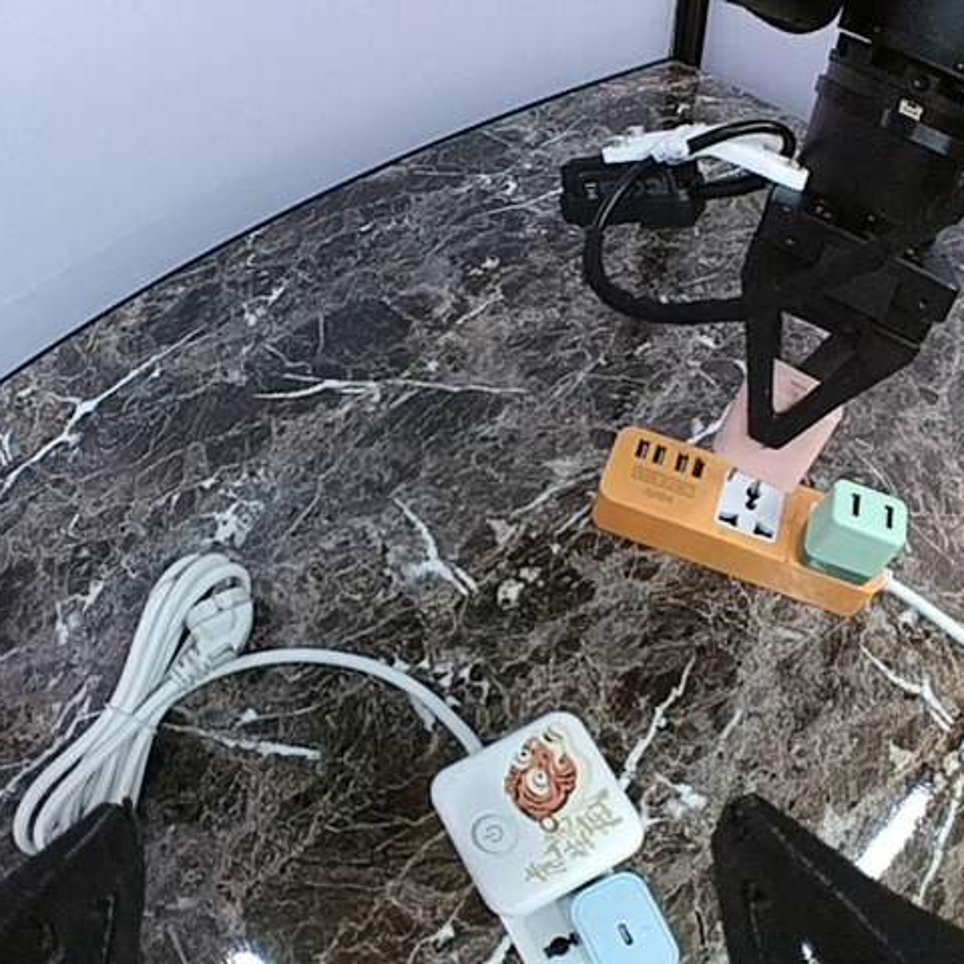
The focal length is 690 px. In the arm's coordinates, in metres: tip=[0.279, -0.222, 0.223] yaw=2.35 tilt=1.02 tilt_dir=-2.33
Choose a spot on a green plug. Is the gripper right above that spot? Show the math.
Green plug: at (854, 533)
Going straight down, the gripper lands at: (467, 883)
Gap right in the image ≈ 0.179 m
Gap up in the image ≈ 0.121 m
Image right, in the arm's axes = (cos(yaw), sin(yaw)) = (cos(2.35), sin(2.35)) = (-0.703, 0.711)
Image up, in the arm's axes = (-sin(yaw), cos(yaw)) = (-0.711, -0.703)
Move = gap right * image right + gap up * image up = 0.179 * (-0.703, 0.711) + 0.121 * (-0.711, -0.703) = (-0.212, 0.042) m
Goal = tip + move = (0.279, -0.222) + (-0.212, 0.042) = (0.067, -0.180) m
Distance to move = sqrt((-0.212)^2 + 0.042^2) = 0.216 m
Lined up (within 0.02 m)? 0.216 >= 0.02, so no
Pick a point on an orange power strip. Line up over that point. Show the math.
Orange power strip: at (671, 497)
Going straight down, the gripper lands at: (467, 883)
Gap right in the image ≈ 0.110 m
Gap up in the image ≈ 0.173 m
Image right, in the arm's axes = (cos(yaw), sin(yaw)) = (cos(2.35), sin(2.35)) = (-0.703, 0.711)
Image up, in the arm's axes = (-sin(yaw), cos(yaw)) = (-0.711, -0.703)
Move = gap right * image right + gap up * image up = 0.110 * (-0.703, 0.711) + 0.173 * (-0.711, -0.703) = (-0.200, -0.043) m
Goal = tip + move = (0.279, -0.222) + (-0.200, -0.043) = (0.079, -0.265) m
Distance to move = sqrt((-0.200)^2 + (-0.043)^2) = 0.205 m
Lined up already (within 0.02 m)? 0.205 >= 0.02, so no
